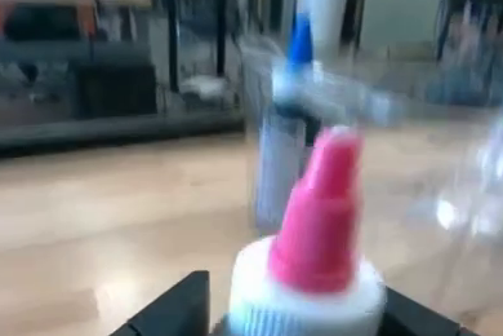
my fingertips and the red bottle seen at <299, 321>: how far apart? Close to 43 millimetres.
